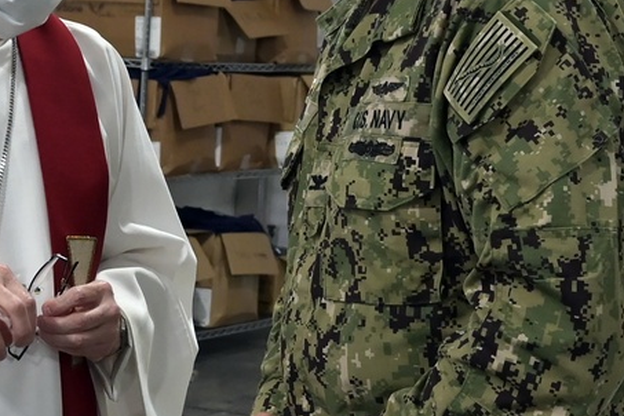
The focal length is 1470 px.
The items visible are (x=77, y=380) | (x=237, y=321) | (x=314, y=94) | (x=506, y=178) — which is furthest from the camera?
(x=237, y=321)

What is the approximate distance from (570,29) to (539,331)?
25 centimetres

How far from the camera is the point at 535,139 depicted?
1.24m

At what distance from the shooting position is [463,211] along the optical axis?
1291mm

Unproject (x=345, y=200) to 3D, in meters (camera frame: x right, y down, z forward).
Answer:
(0.03, -0.01, 1.36)

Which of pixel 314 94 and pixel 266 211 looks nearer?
pixel 314 94

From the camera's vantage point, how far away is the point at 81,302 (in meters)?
1.76

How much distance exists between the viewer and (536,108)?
124 centimetres

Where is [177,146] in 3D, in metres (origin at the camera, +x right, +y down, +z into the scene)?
(-0.54, -0.24, 5.85)

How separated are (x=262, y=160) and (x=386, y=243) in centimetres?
525

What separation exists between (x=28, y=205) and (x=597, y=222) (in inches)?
33.6

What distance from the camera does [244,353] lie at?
6.55 meters

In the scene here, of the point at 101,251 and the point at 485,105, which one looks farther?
the point at 101,251

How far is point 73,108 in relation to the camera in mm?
1922

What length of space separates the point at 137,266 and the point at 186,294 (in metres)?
0.11

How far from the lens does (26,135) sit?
188 cm

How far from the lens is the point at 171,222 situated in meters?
2.05

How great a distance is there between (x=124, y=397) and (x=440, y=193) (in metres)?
0.73

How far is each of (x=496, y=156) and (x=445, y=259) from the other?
132 mm

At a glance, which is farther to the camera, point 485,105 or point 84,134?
point 84,134

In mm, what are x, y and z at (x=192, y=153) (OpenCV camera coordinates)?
(-488, -221, 5989)

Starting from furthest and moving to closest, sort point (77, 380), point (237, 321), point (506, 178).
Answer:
point (237, 321) → point (77, 380) → point (506, 178)

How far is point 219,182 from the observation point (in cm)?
717
